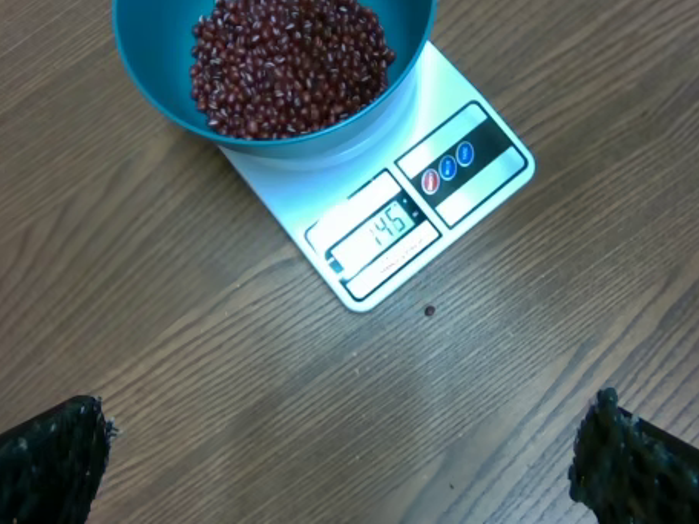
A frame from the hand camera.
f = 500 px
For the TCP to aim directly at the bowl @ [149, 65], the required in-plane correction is 109mm to the left and 44mm up.
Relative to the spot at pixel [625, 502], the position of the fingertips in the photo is higher.
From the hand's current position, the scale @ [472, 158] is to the right.
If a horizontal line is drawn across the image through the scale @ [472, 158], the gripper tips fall below it.
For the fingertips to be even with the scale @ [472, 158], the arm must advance 237mm.
